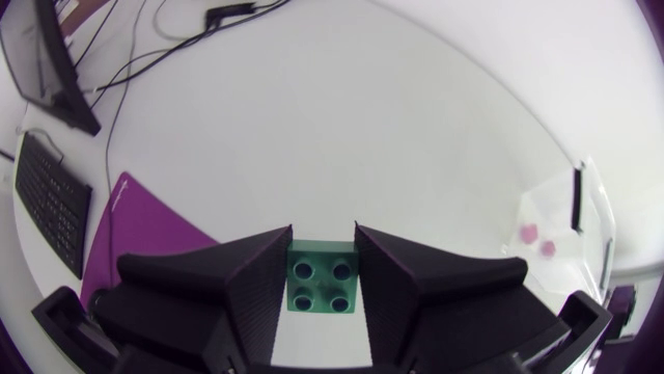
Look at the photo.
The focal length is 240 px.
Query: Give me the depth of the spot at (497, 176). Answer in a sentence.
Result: That's 0.349 m.
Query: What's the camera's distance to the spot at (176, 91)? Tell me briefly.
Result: Approximately 0.317 m.
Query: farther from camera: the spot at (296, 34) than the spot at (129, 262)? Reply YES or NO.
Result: YES.
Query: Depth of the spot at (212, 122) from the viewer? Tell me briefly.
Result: 0.311 m, roughly.
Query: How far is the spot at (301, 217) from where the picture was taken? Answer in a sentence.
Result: The camera is 0.291 m from the spot at (301, 217).
